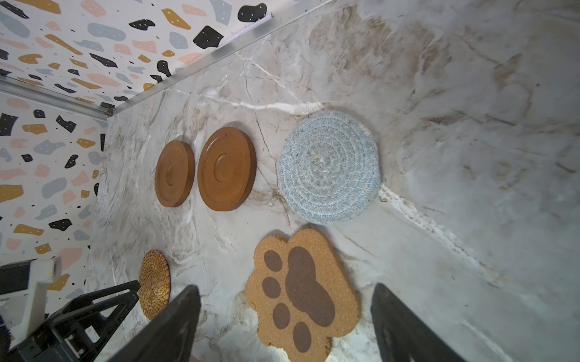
Operator: How is the blue woven round positioned relative to the gripper's fingertips? Answer with x, y, z in inches, where the camera axes are x right, y down, z forward.
Robot: [1.6, -2.3, 3.9]
